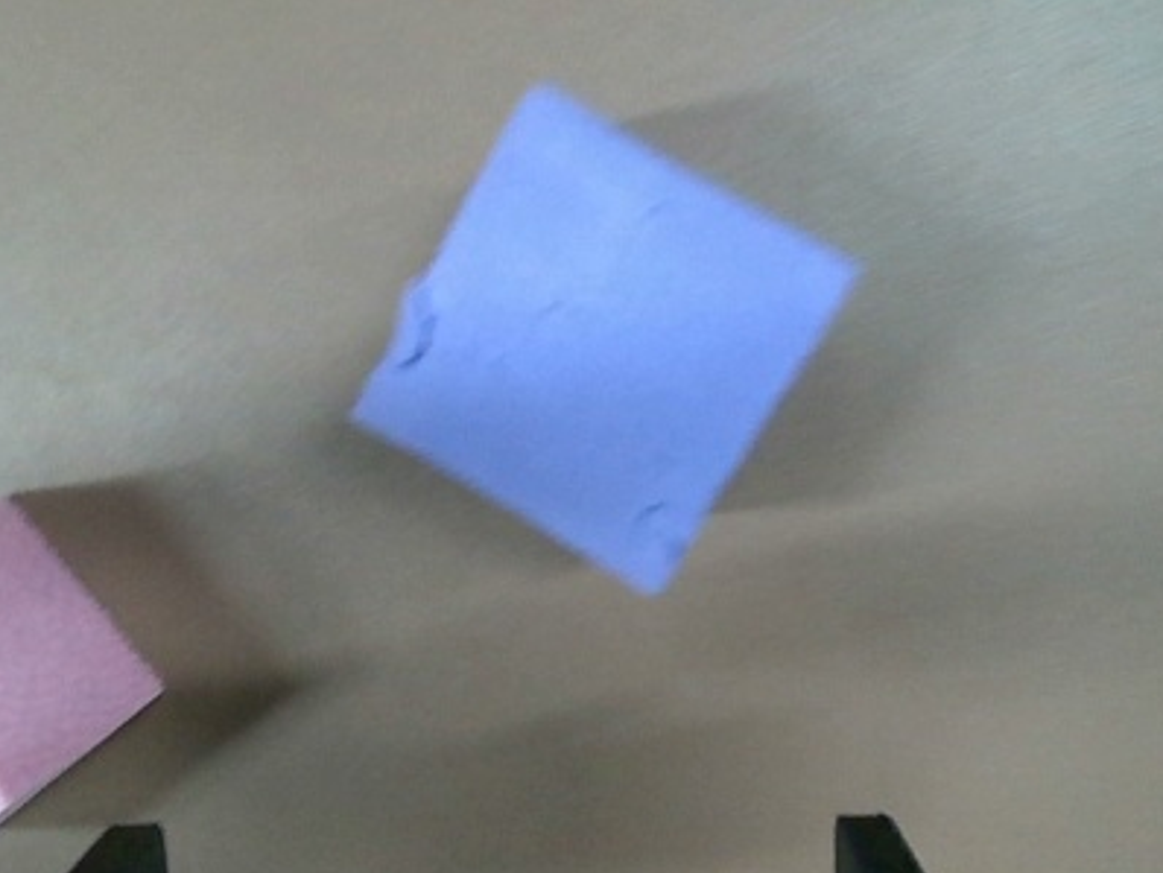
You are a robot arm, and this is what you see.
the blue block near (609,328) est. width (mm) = 58
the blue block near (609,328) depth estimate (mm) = 180
